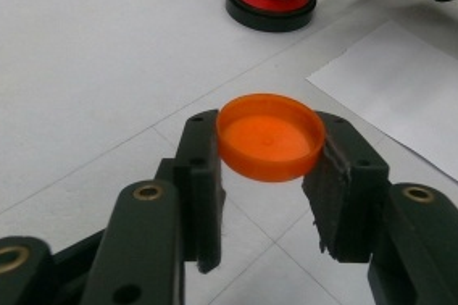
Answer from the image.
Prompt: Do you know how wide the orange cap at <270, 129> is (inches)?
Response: approximately 1.2 inches

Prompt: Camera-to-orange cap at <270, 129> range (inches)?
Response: approximately 4.3 inches

